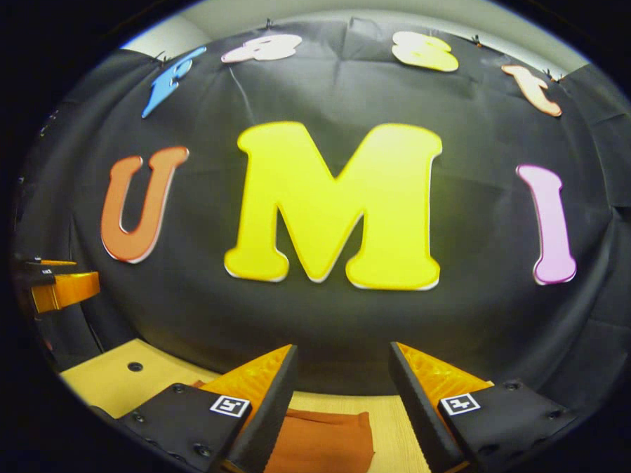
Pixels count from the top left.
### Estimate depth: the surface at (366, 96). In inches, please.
14.5 in

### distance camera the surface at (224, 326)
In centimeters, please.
38.1 cm

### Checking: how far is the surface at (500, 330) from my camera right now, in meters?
0.307 m

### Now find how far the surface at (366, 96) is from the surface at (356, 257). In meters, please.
0.369 m

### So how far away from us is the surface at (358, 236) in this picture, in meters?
0.339 m

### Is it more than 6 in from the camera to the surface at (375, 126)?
yes

